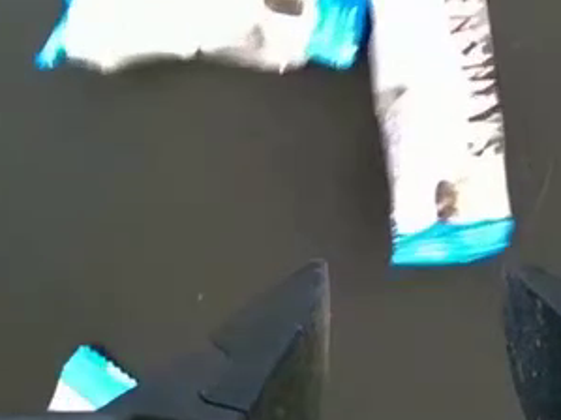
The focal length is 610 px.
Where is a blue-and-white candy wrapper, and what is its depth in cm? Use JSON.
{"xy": [439, 115], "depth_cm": 15.7}
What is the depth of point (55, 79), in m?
0.186
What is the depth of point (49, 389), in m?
0.204
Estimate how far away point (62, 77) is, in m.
0.185
